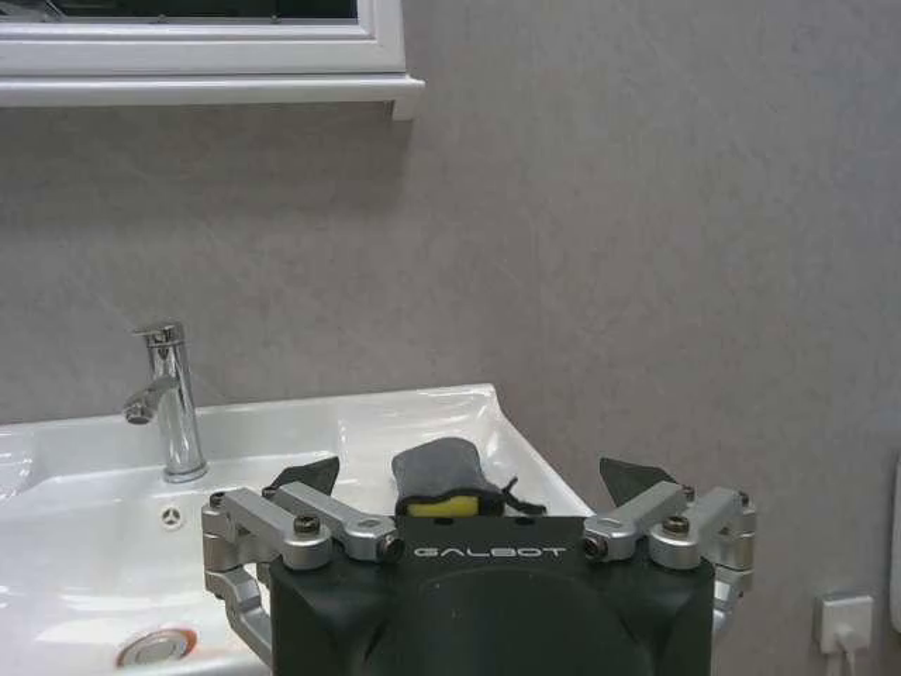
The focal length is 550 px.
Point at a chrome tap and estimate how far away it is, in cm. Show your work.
Location: (173, 355)
Endpoints: (146, 327), (172, 482)
Apparent span = sqrt((172 - 146)^2 + (482 - 327)^2) = 157 px
Actual span ≈ 19.3 cm
Distance = focal length * actual span / apparent span = 550 * 19.3 / 157 = 67.6 cm
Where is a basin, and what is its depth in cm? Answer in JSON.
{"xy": [102, 562], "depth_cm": 60.6}
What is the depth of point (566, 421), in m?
0.821
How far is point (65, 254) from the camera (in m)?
0.686
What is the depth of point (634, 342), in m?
0.819
